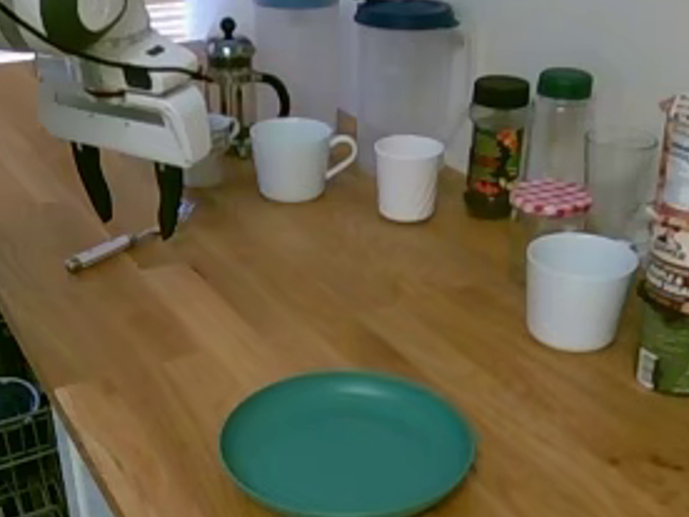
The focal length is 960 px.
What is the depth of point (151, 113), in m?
0.945
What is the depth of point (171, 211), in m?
1.025
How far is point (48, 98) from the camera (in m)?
1.003
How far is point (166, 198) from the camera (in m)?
1.008
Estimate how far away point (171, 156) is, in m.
0.960
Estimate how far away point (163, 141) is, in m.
0.954
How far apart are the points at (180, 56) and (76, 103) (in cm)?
13.6
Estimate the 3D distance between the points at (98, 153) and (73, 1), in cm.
24.8
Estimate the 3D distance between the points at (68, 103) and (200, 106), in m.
0.154
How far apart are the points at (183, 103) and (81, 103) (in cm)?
13.1
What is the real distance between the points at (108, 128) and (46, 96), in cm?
8.2
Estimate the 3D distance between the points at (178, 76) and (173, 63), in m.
0.013
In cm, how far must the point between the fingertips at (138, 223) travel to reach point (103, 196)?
4.8
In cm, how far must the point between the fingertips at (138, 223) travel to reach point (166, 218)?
5.7
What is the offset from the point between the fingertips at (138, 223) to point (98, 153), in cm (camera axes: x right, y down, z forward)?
-3.7, -6.9, -3.2
